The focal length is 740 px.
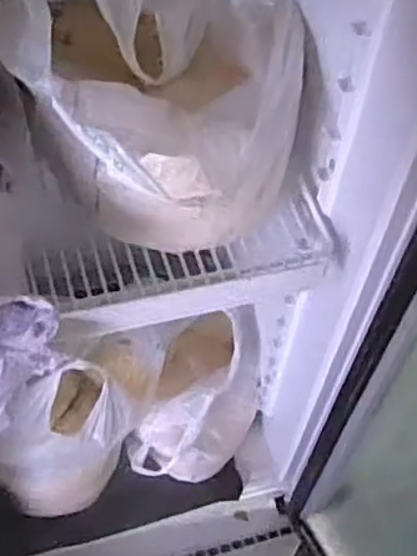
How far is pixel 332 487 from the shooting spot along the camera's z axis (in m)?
1.038

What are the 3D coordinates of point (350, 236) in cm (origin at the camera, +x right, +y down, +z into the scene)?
(12.8, -3.4, 68.3)

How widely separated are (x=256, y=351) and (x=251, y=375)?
36mm

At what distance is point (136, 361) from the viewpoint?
999 millimetres

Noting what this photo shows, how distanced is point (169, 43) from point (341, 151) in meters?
0.171

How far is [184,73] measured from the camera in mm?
664

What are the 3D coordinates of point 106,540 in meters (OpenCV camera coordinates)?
(-0.151, 0.388, 1.045)

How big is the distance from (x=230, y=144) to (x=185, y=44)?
13.0cm

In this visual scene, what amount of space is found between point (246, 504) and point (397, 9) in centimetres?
80.0

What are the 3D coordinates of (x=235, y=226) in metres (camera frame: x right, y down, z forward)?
(0.023, -0.041, 0.659)

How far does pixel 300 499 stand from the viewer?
1001 millimetres

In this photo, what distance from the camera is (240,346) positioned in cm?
105.4

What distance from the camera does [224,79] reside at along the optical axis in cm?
66.7

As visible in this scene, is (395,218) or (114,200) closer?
(395,218)

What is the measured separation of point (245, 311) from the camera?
41.96 inches

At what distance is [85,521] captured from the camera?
3.408 ft

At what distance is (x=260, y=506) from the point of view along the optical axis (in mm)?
1134

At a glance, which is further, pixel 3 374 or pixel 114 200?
pixel 114 200

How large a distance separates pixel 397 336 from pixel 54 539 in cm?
62.6

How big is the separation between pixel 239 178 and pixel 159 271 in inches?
4.75
